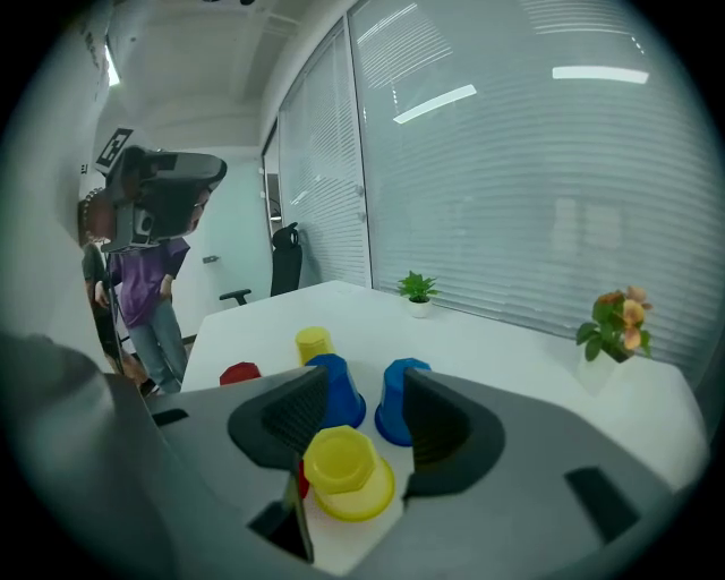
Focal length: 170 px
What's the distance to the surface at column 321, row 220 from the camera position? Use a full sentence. Looking through the camera, the surface at column 321, row 220 is about 0.900 meters away.
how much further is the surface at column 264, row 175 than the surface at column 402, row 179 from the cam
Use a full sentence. The difference in camera distance, the surface at column 264, row 175 minus the surface at column 402, row 179, is 1.410 meters.
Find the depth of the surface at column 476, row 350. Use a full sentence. The distance between the lens and the surface at column 476, row 350 is 0.259 meters.
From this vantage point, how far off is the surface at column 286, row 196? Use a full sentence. The camera is separated from the surface at column 286, row 196 by 1.246 meters.
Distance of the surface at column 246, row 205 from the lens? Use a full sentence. Along the camera's viewing axis, the surface at column 246, row 205 is 1.834 meters out.
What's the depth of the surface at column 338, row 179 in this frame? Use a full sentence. The surface at column 338, row 179 has a depth from the camera of 0.698 meters.
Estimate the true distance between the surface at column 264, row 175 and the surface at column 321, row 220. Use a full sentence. The vector from the surface at column 264, row 175 to the surface at column 321, row 220 has a length of 1.851 meters.
